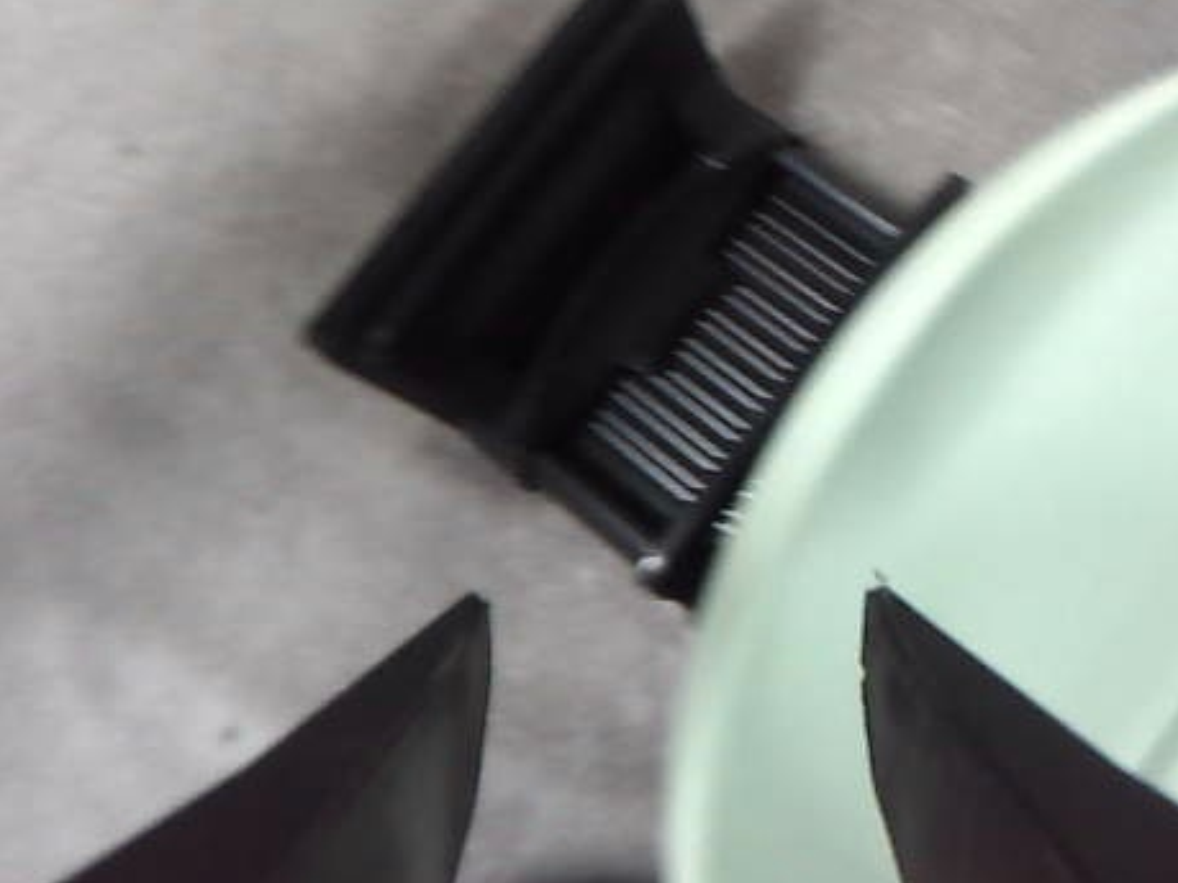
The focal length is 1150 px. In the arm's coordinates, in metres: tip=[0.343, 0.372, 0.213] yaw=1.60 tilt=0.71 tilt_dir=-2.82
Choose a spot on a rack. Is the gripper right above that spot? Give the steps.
Rack: at (571, 278)
Spot straight below the gripper: (716, 643)
Gap right in the picture ≈ -0.058 m
Gap up in the picture ≈ 0.095 m
Picture right, in the arm's axes = (cos(yaw), sin(yaw)) = (cos(1.60), sin(1.60)) = (-0.029, 1.000)
Picture up, in the arm's axes = (-sin(yaw), cos(yaw)) = (-1.000, -0.029)
Move = gap right × picture right + gap up × picture up = -0.058 × (-0.029, 1.000) + 0.095 × (-1.000, -0.029) = (-0.093, -0.061) m
Target = tip + move = (0.343, 0.372) + (-0.093, -0.061) = (0.250, 0.311) m
Length of the move = √((-0.093)² + (-0.061)²) = 0.111 m
Lined up (within 0.02 m)? 0.111 ≥ 0.02, so no
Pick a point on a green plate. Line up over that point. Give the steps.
Green plate: at (1112, 463)
Spot straight below the gripper: (716, 643)
Gap right in the picture ≈ 0.057 m
Gap up in the picture ≈ 0.035 m
Picture right, in the arm's axes = (cos(yaw), sin(yaw)) = (cos(1.60), sin(1.60)) = (-0.029, 1.000)
Picture up, in the arm's axes = (-sin(yaw), cos(yaw)) = (-1.000, -0.029)
Move = gap right × picture right + gap up × picture up = 0.057 × (-0.029, 1.000) + 0.035 × (-1.000, -0.029) = (-0.037, 0.056) m
Target = tip + move = (0.343, 0.372) + (-0.037, 0.056) = (0.306, 0.428) m
Length of the move = √((-0.037)² + 0.056²) = 0.067 m
Lined up before moving (within 0.02 m)? 0.067 ≥ 0.02, so no
